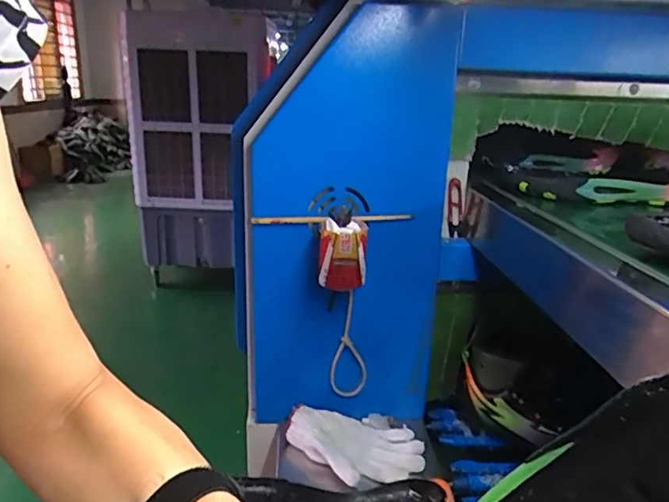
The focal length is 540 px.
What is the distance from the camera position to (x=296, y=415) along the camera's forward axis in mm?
807

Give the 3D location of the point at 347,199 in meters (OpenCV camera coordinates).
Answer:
(0.019, -0.075, 0.776)

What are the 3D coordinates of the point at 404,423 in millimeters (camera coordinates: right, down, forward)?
(110, 270, 834)

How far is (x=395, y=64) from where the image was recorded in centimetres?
73.0

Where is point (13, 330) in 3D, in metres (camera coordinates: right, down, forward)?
(-0.160, 0.040, 0.270)

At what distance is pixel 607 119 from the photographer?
0.830 meters

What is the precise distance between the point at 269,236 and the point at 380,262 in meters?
0.173

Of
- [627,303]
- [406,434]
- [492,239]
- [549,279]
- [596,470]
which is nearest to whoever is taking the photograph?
[596,470]

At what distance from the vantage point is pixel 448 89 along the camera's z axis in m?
0.745

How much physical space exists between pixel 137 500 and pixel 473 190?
0.652 meters

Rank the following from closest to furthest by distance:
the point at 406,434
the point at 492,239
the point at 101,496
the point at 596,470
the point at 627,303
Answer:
1. the point at 596,470
2. the point at 101,496
3. the point at 627,303
4. the point at 492,239
5. the point at 406,434

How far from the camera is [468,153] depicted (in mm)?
801

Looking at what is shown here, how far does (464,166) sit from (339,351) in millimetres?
343

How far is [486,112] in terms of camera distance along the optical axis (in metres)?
0.773

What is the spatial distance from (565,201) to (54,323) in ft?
2.150

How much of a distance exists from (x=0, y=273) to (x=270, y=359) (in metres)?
0.626

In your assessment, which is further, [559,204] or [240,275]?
[240,275]

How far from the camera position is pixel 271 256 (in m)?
0.803

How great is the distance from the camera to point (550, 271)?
0.537 meters

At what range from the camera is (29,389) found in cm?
29.1

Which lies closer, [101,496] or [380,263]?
[101,496]

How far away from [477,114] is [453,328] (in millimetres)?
340

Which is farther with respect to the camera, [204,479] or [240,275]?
[240,275]
